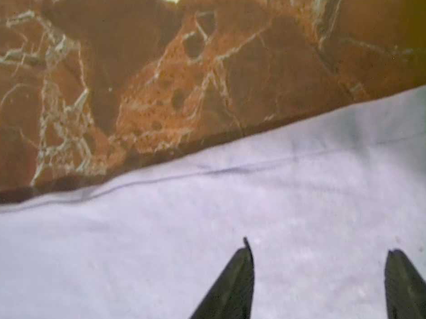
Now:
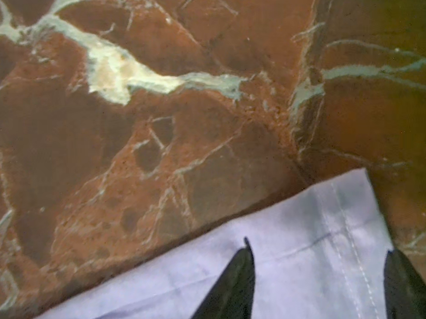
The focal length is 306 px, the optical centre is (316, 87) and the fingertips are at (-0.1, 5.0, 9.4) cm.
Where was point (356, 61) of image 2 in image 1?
out of view
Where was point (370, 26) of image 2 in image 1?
out of view
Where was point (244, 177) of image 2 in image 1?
[272, 63]
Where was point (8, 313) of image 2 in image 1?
[83, 173]
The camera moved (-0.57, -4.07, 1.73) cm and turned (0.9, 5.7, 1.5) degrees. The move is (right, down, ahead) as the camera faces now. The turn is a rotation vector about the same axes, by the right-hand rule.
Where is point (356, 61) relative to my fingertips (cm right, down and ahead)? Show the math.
Same point in image 1: out of view, so can't triangulate
Depth ≈ 11.7 cm
Right of the camera = (x - centre x) · depth / focal length = (356 - 316) · 11.7 / 306 = 1.5 cm
Down from the camera = (y - centre y) · depth / focal length = (61 - 87) · 11.7 / 306 = -1.0 cm
Offset = (right, down, depth) - fingertips = (1.5, -1.0, 11.7) - (-0.1, 5.0, 9.4) = (1.6, -6.0, 2.3) cm
If I closed now, would that point be between the fingertips? no
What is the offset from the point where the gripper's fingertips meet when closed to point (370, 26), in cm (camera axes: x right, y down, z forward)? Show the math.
Same point in image 1: out of view, so can't triangulate
Depth ≈ 11.7 cm
Right of the camera = (x - centre x) · depth / focal length = (370 - 316) · 11.7 / 306 = 2.1 cm
Down from the camera = (y - centre y) · depth / focal length = (26 - 87) · 11.7 / 306 = -2.3 cm
Offset = (right, down, depth) - fingertips = (2.1, -2.3, 11.7) - (-0.1, 5.0, 9.4) = (2.2, -7.3, 2.3) cm
If I closed now, would that point be between the fingertips? no
